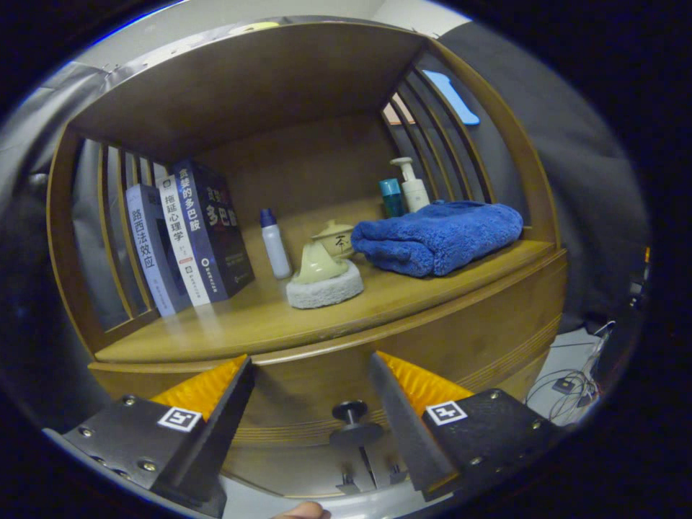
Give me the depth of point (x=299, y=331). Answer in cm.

15.9 centimeters, roughly.

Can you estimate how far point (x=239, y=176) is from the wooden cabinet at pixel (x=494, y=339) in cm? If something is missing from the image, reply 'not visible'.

54.5 centimeters or so.

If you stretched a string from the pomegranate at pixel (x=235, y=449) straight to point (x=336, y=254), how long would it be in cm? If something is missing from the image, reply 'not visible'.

not visible

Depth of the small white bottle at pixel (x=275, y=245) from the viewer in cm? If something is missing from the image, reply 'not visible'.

38.5 centimeters, roughly.

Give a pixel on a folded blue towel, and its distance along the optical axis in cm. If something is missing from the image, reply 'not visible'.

(x=440, y=236), 18.9 centimeters

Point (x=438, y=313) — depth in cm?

The depth is 15.5 centimeters.

